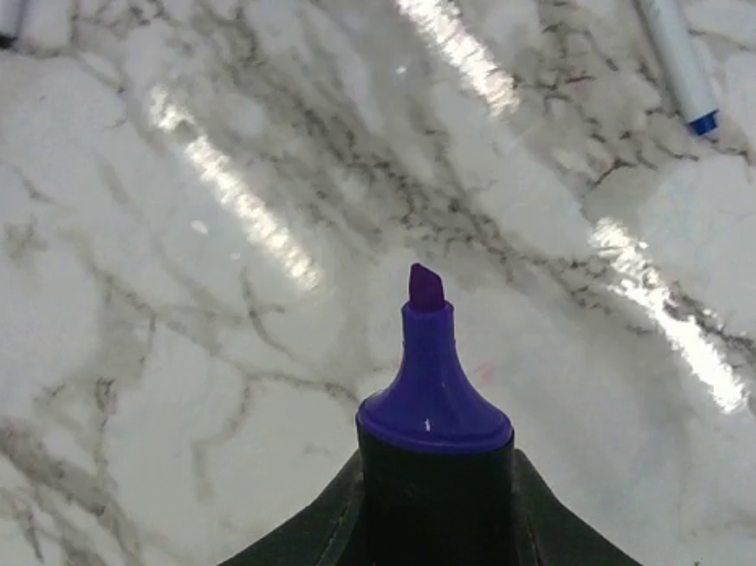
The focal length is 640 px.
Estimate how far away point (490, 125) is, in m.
0.206
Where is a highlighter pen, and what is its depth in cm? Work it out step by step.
Location: (437, 445)
Edge pixels: (365, 498), (510, 498)
Span in pixels = 510 - 365 = 145 px
Real span ≈ 2.6 cm
Distance from the camera = focal length × real span / span in pixels = 640 × 2.6 / 145 = 11.5 cm
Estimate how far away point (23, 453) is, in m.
0.248
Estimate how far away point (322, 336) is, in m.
0.227
